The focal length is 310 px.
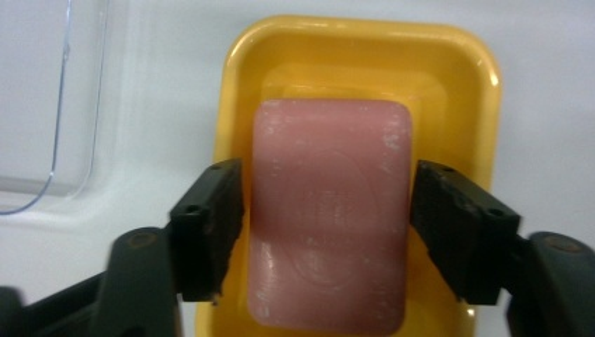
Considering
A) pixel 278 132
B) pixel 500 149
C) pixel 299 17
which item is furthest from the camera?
pixel 500 149

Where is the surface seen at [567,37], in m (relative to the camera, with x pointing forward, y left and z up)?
(0.132, -0.118, 0.057)

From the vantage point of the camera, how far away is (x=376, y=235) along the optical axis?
0.079m

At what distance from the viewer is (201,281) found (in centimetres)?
6.8

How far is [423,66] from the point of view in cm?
11.2

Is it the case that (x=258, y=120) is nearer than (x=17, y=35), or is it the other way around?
(x=258, y=120)

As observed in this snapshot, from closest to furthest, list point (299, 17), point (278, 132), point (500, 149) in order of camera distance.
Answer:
1. point (278, 132)
2. point (299, 17)
3. point (500, 149)

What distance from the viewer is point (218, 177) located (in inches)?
3.20

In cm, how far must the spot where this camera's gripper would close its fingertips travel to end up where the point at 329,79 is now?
4.5

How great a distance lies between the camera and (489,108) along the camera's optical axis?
9.9cm

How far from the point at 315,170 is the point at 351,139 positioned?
0.49 inches

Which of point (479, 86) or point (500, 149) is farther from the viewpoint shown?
point (500, 149)

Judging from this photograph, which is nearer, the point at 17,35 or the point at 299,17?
the point at 299,17

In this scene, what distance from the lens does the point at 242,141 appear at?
0.108 metres

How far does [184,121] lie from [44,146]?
0.242 ft

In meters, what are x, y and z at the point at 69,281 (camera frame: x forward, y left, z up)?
(0.150, 0.113, -0.056)

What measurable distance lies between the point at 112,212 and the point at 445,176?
14.8 cm

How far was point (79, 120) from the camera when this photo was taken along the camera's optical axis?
15.0 centimetres

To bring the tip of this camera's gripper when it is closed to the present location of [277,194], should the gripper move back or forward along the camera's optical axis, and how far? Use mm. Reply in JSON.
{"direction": "back", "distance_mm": 30}

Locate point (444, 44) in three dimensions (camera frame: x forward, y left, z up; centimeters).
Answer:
(10.2, -4.9, 4.2)

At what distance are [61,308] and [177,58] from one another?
0.122 meters

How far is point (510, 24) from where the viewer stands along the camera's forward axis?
5.27 inches

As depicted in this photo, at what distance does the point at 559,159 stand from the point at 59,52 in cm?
24.0

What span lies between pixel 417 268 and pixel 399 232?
0.030m

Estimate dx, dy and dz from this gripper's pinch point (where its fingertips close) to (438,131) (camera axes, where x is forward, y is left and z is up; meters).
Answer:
(0.006, -0.046, 0.021)

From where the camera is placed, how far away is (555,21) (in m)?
0.132

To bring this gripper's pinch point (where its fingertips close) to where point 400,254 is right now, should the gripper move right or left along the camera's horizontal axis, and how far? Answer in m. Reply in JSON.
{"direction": "right", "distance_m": 0.018}
